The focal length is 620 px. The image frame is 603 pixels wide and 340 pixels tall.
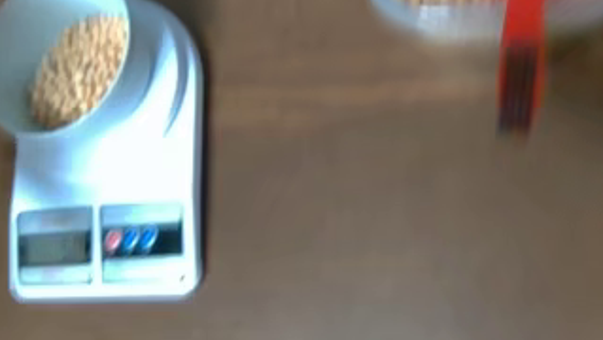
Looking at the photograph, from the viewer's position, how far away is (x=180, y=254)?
16.29 inches

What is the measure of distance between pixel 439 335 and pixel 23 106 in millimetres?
321

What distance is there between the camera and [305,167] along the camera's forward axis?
41.9 cm

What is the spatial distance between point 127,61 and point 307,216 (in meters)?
0.151

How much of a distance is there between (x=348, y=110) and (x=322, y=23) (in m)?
0.070

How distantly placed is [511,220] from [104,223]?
27.4cm

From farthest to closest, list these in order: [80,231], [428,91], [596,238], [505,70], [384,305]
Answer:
1. [80,231]
2. [428,91]
3. [384,305]
4. [596,238]
5. [505,70]

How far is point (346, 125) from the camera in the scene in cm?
41.7

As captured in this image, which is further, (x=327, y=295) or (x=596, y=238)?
(x=327, y=295)

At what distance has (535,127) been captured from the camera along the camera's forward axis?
1.238ft

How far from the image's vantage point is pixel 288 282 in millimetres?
403

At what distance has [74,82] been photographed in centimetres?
43.0

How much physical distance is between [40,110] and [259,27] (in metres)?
0.166

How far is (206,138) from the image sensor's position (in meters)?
0.449

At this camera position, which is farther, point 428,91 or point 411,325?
point 428,91

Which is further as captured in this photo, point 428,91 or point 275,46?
point 275,46

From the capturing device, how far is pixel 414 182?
1.288 feet

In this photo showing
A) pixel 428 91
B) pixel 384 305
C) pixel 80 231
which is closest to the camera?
pixel 384 305

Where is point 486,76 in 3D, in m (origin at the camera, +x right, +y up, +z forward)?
(0.119, 0.060, 0.394)

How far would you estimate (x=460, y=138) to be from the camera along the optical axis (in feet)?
1.280

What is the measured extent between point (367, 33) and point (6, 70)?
0.830 feet

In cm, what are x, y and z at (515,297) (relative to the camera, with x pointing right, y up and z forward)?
(12.6, -7.5, 35.6)

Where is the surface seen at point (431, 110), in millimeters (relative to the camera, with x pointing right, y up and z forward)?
(85, 38, 401)
